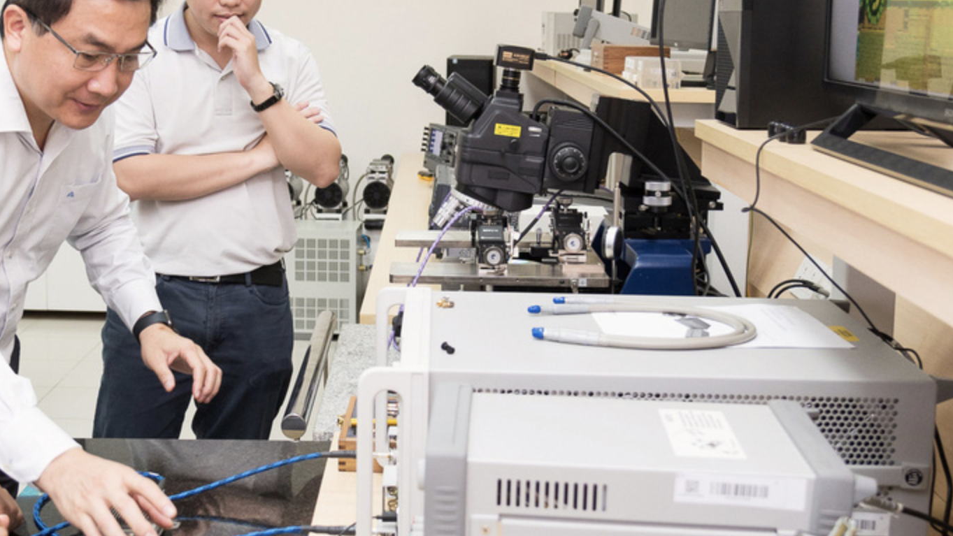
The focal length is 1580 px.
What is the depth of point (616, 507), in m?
1.511
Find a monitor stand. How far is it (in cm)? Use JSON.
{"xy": [900, 161], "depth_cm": 164.6}
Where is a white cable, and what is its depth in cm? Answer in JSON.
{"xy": [645, 342], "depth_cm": 178.5}
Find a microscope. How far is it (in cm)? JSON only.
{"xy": [556, 165], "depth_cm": 262.5}
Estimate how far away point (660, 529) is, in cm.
151.4
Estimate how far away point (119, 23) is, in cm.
213.1
